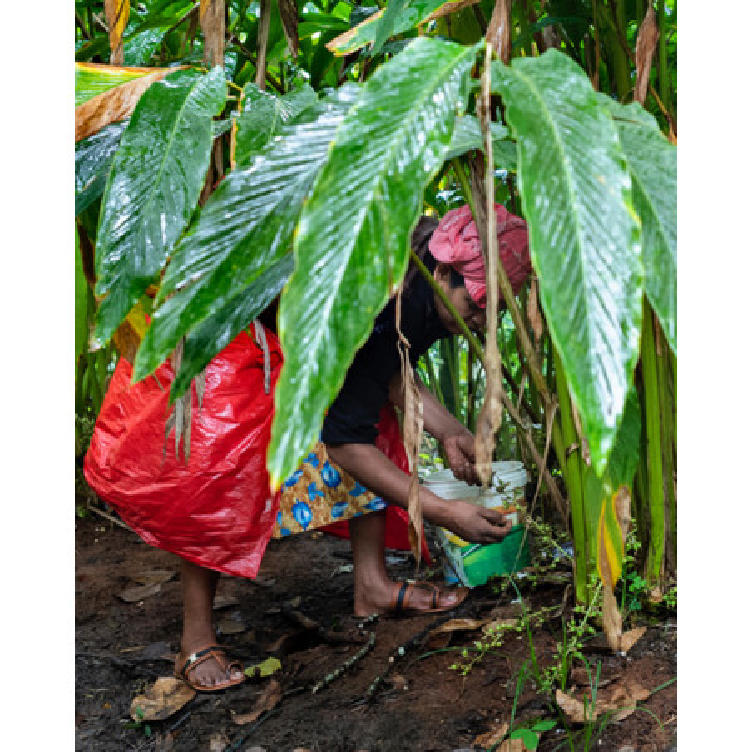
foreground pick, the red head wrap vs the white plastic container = red head wrap
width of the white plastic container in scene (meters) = 0.25
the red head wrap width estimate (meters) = 0.20
